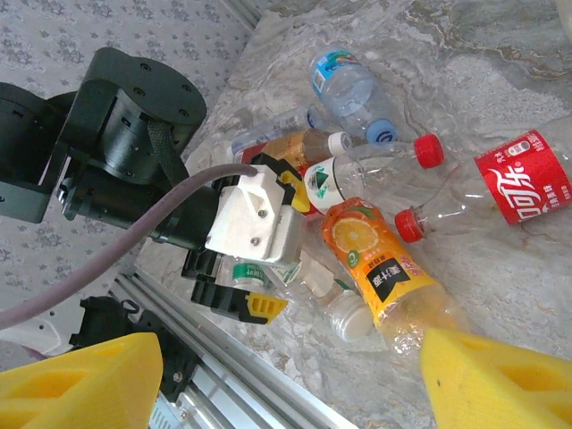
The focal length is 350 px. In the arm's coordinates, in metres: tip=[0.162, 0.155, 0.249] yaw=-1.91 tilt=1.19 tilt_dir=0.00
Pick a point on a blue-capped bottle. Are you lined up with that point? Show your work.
Blue-capped bottle: at (350, 91)
Where the gripper would land if lowered straight down: (511, 414)
Error right in the image ~ -0.041 m
Error up in the image ~ 0.341 m
Image right, in the arm's axes = (cos(yaw), sin(yaw)) = (cos(-1.91), sin(-1.91)) = (-0.333, -0.943)
Image up, in the arm's axes = (-sin(yaw), cos(yaw)) = (0.943, -0.333)
Move = error right * image right + error up * image up = -0.041 * (-0.333, -0.943) + 0.341 * (0.943, -0.333) = (0.335, -0.075) m
New position = tip + move = (0.162, 0.155) + (0.335, -0.075) = (0.497, 0.080) m
Distance to move = sqrt(0.335**2 + (-0.075)**2) = 0.343 m
Lined up (within 0.02 m)? 0.343 >= 0.02, so no
